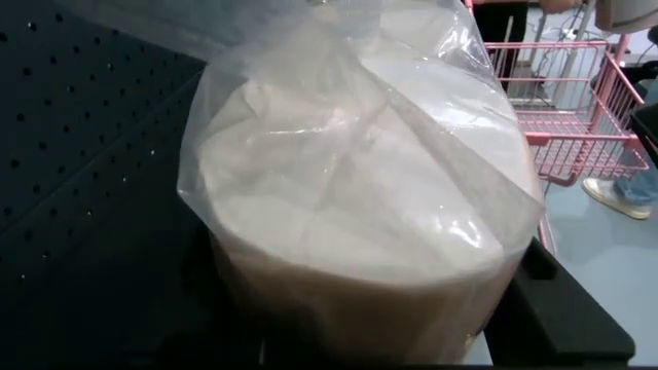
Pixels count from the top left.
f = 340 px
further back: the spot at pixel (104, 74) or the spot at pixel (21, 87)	spot at pixel (104, 74)
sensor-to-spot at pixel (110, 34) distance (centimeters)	34.0
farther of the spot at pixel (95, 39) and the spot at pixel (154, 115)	spot at pixel (154, 115)
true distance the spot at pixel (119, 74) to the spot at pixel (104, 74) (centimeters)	1.9
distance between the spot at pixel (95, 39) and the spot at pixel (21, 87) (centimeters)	9.4
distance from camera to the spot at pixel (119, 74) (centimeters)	35.1
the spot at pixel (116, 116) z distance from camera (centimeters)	34.8
